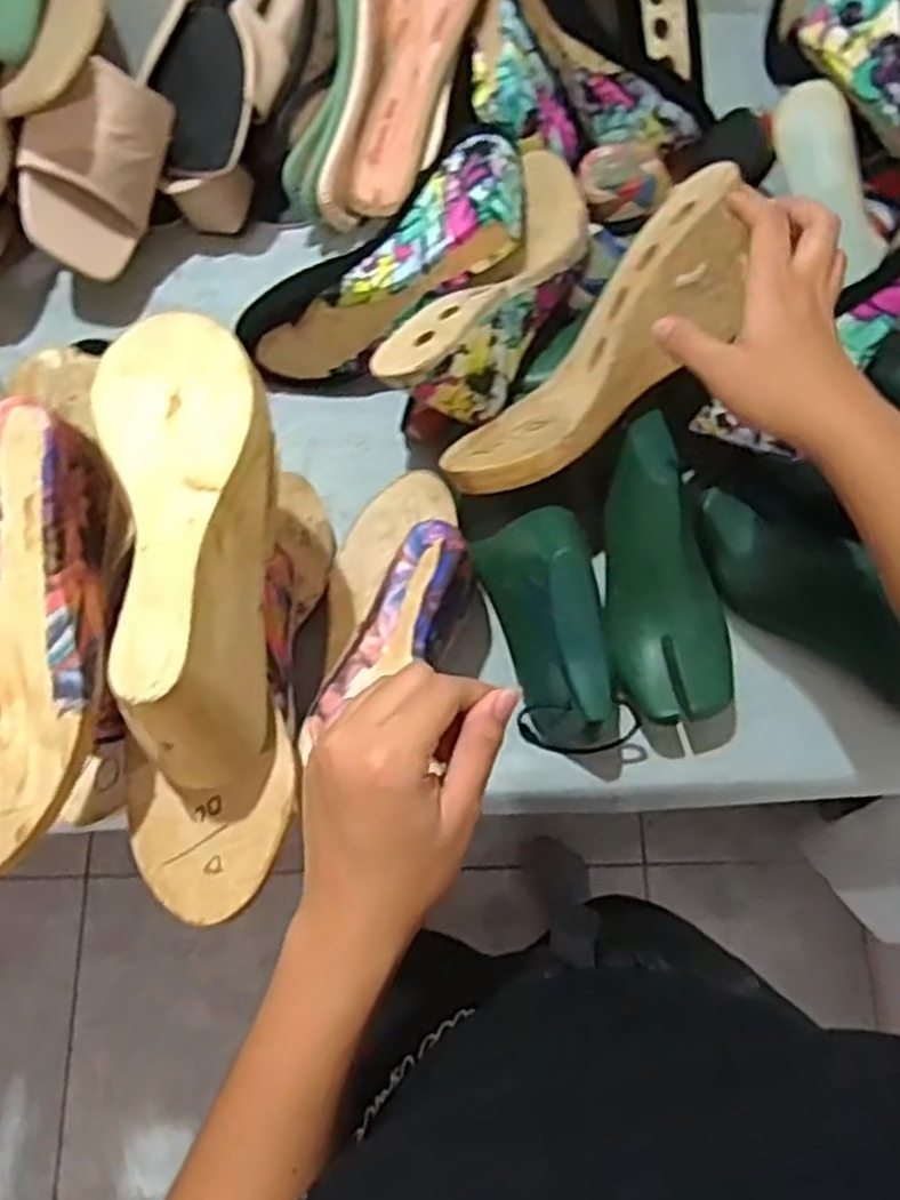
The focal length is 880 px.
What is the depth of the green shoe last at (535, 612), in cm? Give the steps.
Opposite edges: (518, 517), (601, 744)
True size ≈ 15.3 cm
Size in the image = √((601 − 518)² + (744 − 517)²) = 242 px
Distance from the camera = focal length × true size ÷ size in the image = 880 × 15.3 ÷ 242 = 55.6 cm
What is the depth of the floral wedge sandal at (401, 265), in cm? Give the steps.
Opposite edges: (257, 366), (522, 159)
True size ≈ 23.2 cm
Size in the image = √((522 − 257)² + (366 − 159)²) = 336 px
Distance from the camera = focal length × true size ÷ size in the image = 880 × 23.2 ÷ 336 = 60.8 cm
